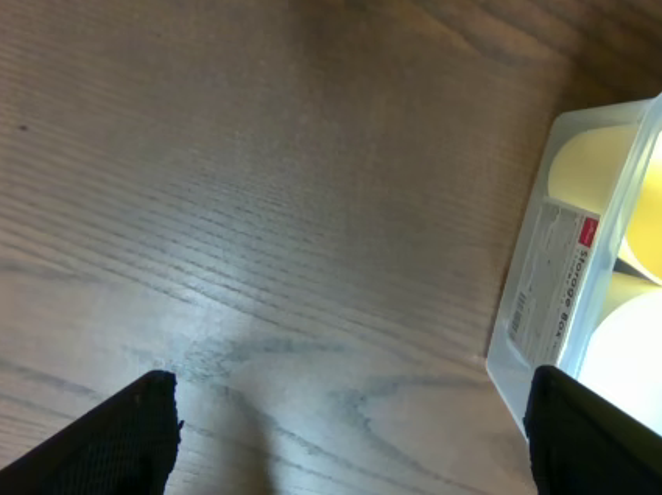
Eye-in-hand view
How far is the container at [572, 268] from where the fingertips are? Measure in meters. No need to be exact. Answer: 0.16 m
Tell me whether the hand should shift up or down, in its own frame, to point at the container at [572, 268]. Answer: down
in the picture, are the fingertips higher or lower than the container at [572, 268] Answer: lower
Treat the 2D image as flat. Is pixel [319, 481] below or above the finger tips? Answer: below
